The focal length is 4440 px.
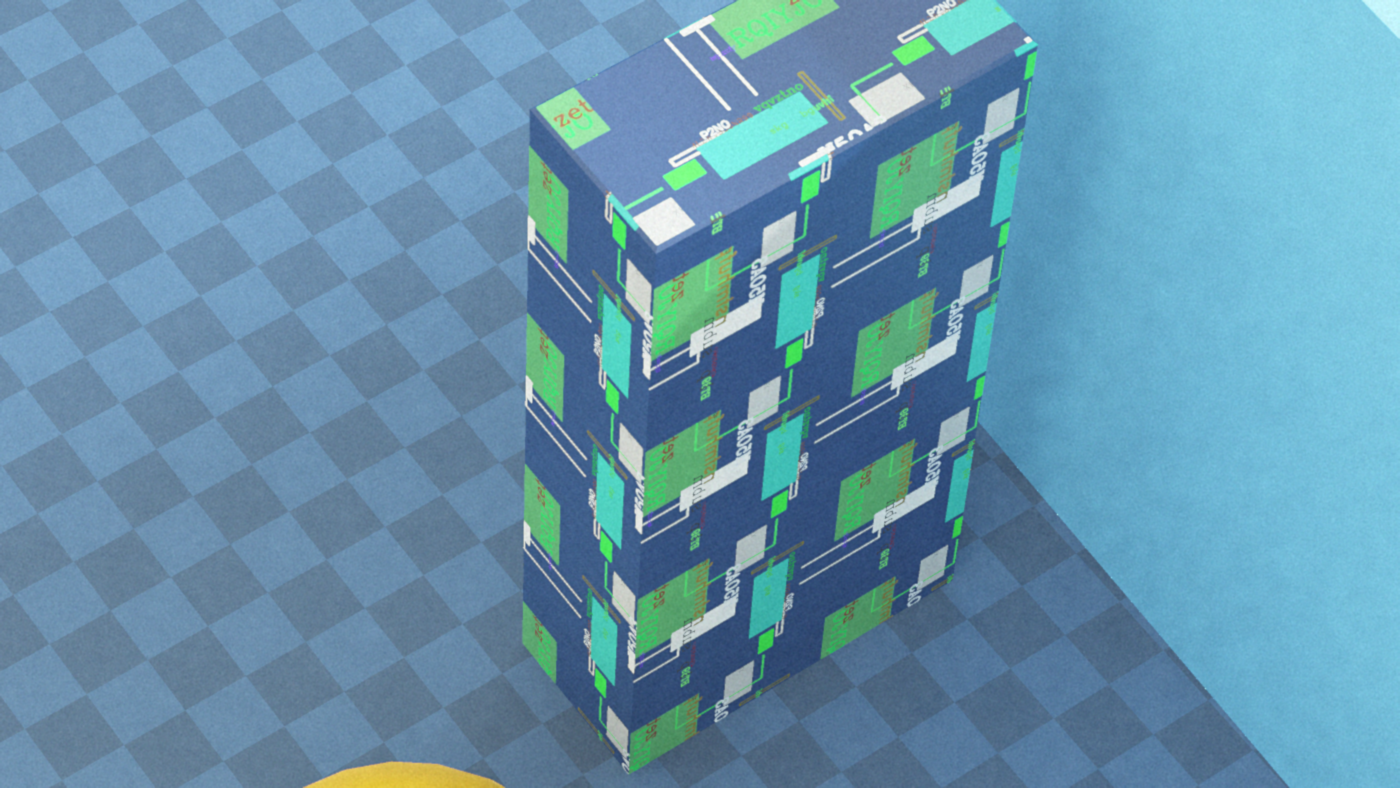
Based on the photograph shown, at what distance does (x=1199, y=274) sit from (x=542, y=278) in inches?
5.09

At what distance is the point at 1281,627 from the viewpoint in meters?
0.894

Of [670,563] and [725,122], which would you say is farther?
[670,563]

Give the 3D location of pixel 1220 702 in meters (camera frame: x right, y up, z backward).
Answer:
(0.109, -0.065, -0.934)

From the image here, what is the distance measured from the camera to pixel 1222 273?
0.847 metres

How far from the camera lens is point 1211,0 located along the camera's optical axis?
804mm

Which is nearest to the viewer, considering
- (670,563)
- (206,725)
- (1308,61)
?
(1308,61)

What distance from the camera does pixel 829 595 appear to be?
3.007 ft

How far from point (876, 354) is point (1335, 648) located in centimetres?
11.2

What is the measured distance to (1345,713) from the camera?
88.7 centimetres

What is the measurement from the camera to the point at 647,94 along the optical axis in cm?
79.2

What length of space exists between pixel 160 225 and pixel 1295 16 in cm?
31.4

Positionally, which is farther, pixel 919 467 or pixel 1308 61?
pixel 919 467

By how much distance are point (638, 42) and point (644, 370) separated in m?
0.242

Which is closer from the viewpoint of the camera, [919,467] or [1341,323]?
[1341,323]

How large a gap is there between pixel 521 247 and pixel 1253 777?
0.673 feet

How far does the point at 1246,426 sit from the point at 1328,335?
49 millimetres

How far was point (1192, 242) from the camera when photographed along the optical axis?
85.2 cm

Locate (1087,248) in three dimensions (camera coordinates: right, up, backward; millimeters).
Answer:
(78, 29, -891)

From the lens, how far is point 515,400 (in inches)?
38.31

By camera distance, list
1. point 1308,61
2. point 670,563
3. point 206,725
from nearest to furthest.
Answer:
point 1308,61
point 670,563
point 206,725

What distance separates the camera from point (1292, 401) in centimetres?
84.6

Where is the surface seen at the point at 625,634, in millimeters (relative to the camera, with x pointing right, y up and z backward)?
(-15, -48, -879)
